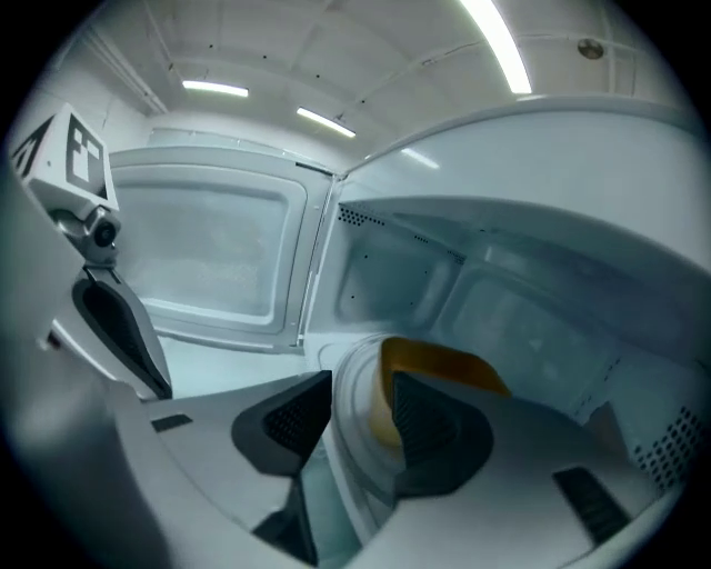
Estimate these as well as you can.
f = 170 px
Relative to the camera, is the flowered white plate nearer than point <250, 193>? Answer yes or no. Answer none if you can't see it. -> none
Tell me the distance from the viewpoint to point <373, 338>. -> 10.3 inches
